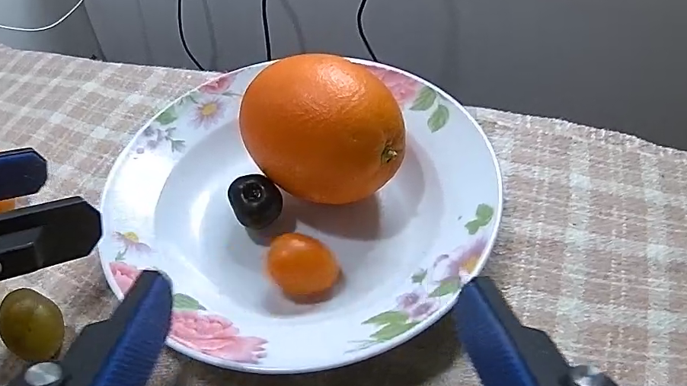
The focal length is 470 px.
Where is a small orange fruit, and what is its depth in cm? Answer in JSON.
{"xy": [300, 263], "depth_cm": 17.8}
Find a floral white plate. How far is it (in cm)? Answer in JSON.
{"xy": [406, 247], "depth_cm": 19.6}
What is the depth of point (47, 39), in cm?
55.6
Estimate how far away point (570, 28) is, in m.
0.373
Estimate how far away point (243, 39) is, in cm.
53.7
